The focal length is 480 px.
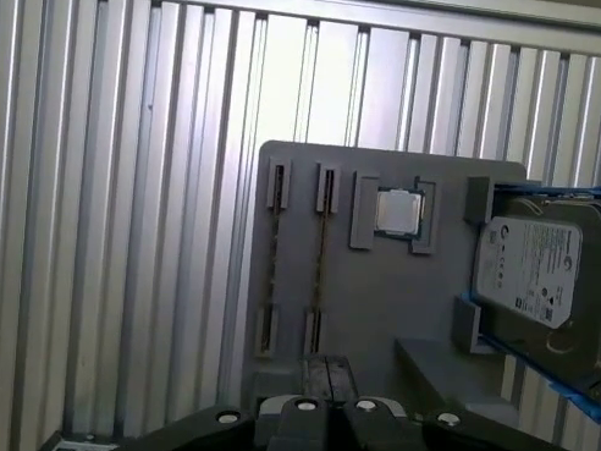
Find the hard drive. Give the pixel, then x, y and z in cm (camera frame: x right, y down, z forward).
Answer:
(552, 276), at (14.2, 2.9, 27.4)

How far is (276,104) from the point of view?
363 millimetres

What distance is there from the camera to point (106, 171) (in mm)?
360

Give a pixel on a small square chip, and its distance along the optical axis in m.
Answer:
[398, 214], 0.360 m

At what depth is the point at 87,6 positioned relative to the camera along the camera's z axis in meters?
0.350

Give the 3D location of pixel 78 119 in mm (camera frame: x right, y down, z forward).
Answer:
(-166, -80, 356)

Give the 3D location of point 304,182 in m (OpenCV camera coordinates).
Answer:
(0.003, -0.032, 0.362)

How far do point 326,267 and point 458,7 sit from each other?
22.1cm

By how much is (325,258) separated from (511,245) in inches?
5.09

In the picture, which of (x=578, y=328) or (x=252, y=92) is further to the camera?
(x=252, y=92)

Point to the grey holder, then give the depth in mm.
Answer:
[387,290], 373 mm

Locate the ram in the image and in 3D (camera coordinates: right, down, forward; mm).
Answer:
(320, 265), at (15, 30, 364)

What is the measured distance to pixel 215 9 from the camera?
0.358 m

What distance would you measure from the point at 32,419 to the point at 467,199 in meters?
0.377

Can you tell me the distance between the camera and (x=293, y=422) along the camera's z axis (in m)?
0.104

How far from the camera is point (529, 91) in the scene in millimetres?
372

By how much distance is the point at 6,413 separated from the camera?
0.370 metres

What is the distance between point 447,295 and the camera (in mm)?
375

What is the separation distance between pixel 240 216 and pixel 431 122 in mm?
163

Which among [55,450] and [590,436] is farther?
[590,436]
